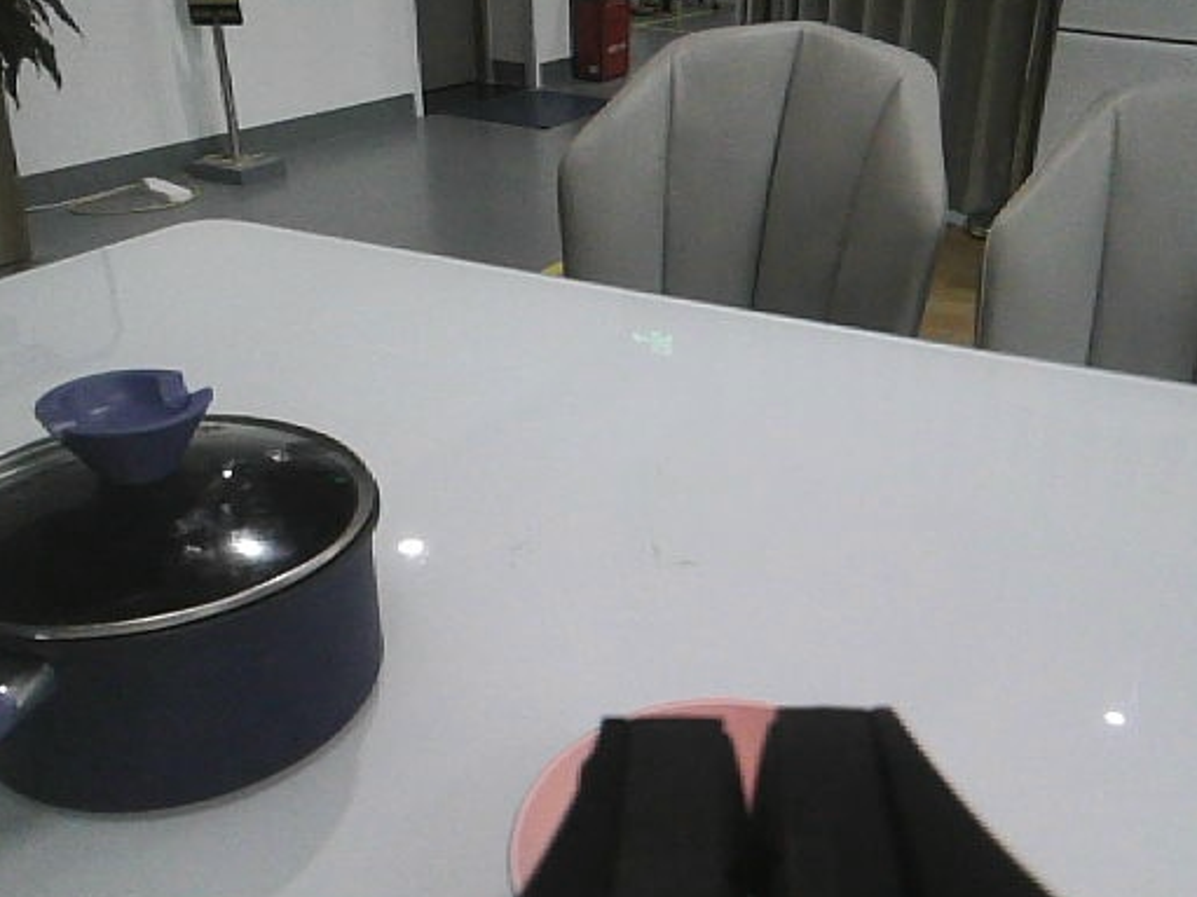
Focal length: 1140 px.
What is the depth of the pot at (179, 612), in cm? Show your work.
Real size ≈ 16.3 cm
Edge pixels: (180, 380), (180, 804)
Apparent size = 804 − 380 = 424 px
Depth = focal length × real size / apparent size = 1140 × 16.3 / 424 = 43.8 cm
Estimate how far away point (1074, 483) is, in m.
0.706
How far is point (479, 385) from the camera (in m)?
0.819
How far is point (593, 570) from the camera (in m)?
0.606
